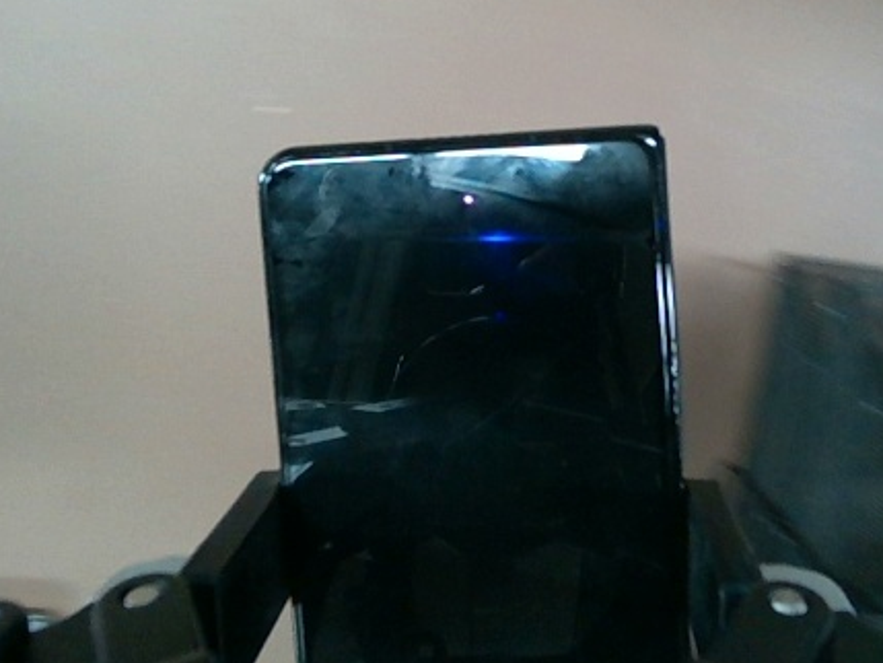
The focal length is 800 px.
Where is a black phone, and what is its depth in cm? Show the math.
Location: (472, 307)
Edge pixels: (281, 441), (677, 414)
Size in the image = √((677 - 281)² + (441 - 414)²) = 397 px
Real size ≈ 6.9 cm
Distance from the camera = focal length · real size / size in the image = 800 · 6.9 / 397 = 13.9 cm
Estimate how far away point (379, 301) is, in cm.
13.7
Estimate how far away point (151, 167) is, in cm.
41.3
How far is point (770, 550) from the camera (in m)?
0.46
